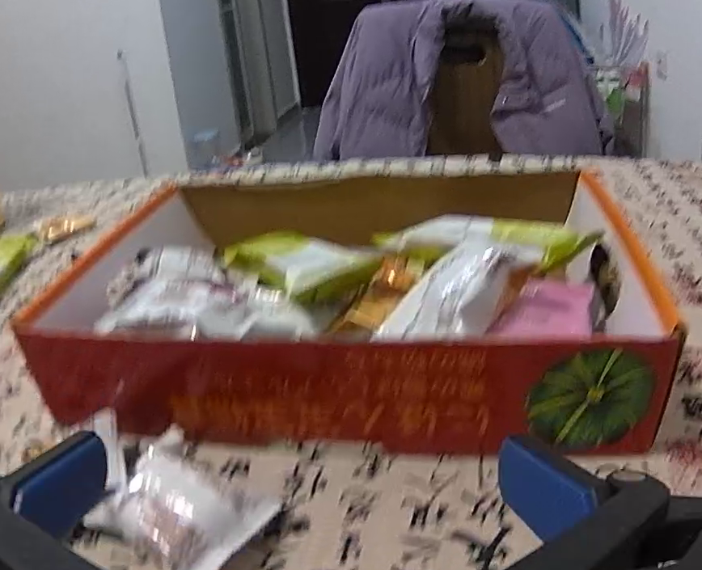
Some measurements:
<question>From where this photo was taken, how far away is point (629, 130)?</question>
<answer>1.93 metres.</answer>
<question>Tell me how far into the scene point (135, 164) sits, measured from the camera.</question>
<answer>2.91 metres.</answer>
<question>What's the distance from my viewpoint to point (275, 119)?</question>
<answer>4.35 metres.</answer>
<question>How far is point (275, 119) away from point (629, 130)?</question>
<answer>2.95 metres.</answer>
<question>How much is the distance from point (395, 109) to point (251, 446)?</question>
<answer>1.02 metres.</answer>
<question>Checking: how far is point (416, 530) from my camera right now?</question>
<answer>0.24 metres.</answer>
